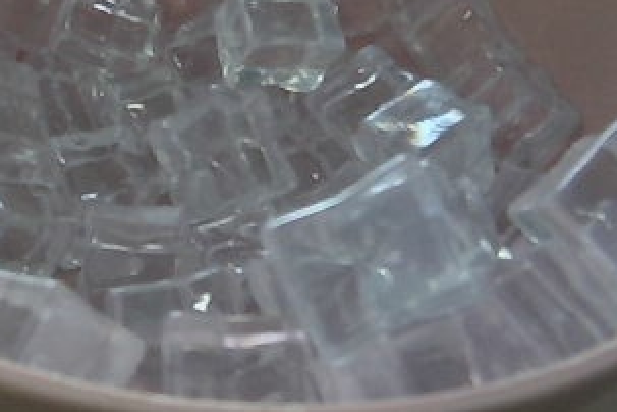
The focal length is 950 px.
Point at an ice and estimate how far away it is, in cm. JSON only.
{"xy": [282, 39], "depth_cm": 23.4}
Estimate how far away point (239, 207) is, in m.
0.198
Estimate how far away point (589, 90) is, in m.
0.218
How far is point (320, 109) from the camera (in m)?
0.219
